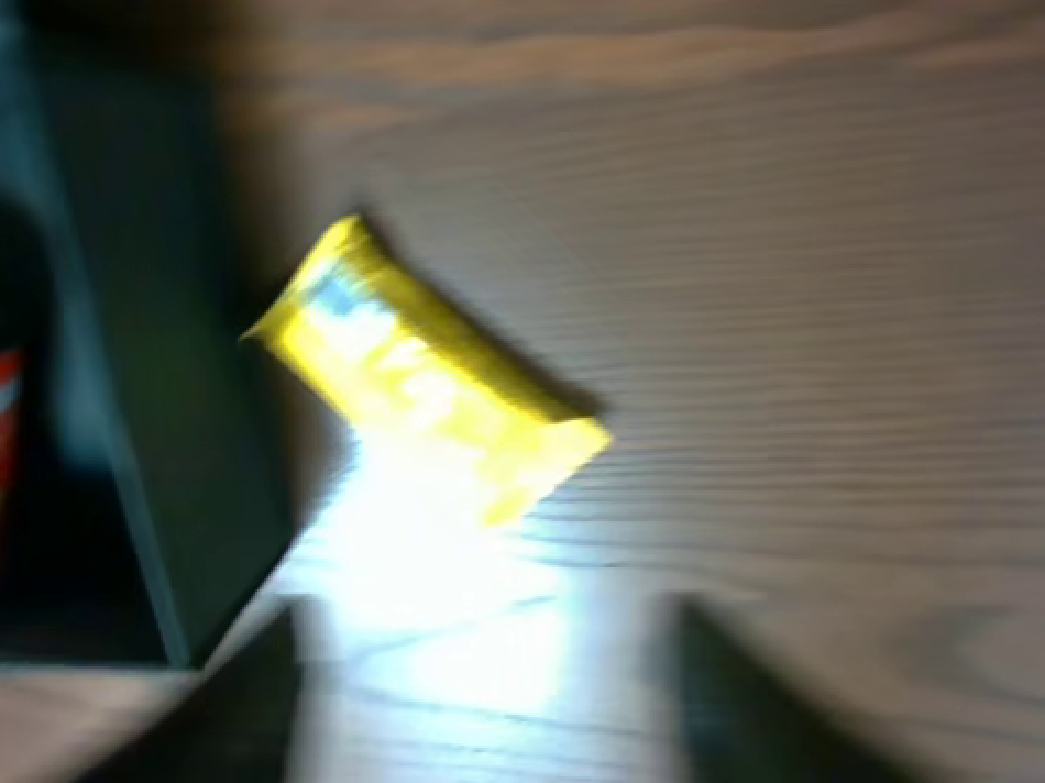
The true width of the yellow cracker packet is 4.8 cm.
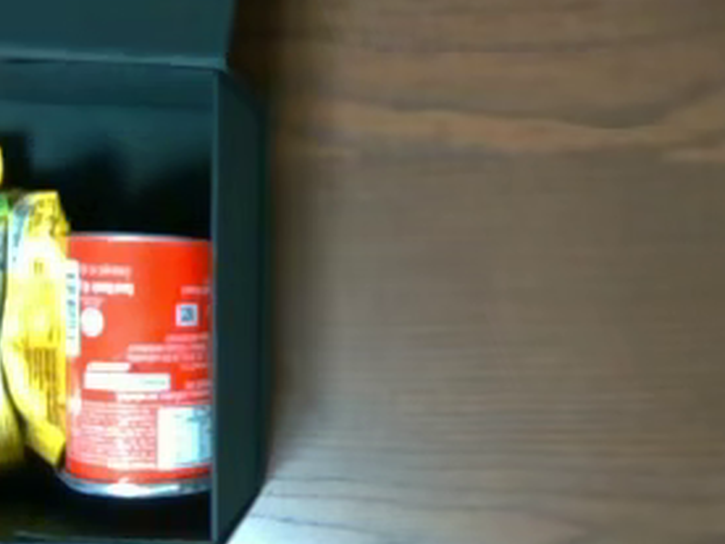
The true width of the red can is 5.1 cm.
